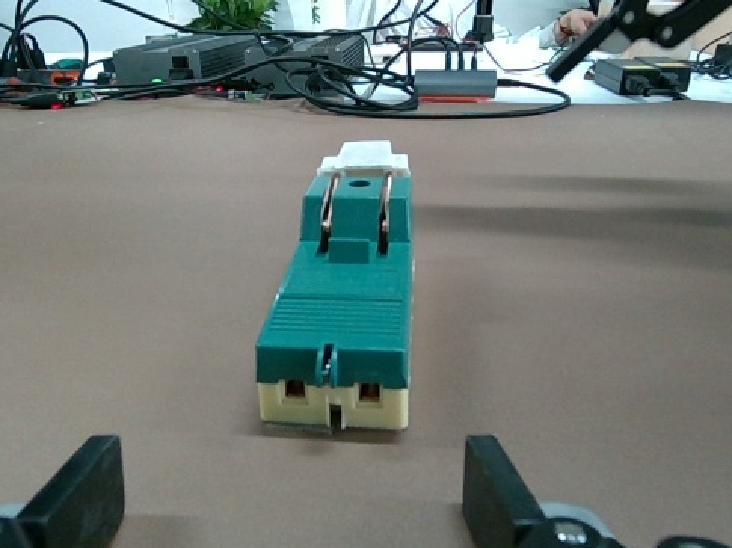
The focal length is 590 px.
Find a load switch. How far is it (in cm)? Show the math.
Location: (341, 311)
Opposite edges: (282, 282), (412, 288)
Size in the image = √((412 − 282)² + (288 − 282)²) = 130 px
Actual size ≈ 4.3 cm
Depth = focal length × actual size ÷ size in the image = 590 × 4.3 ÷ 130 = 19.5 cm
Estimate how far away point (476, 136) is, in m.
0.50
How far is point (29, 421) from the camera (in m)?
0.18
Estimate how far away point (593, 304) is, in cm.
23.7
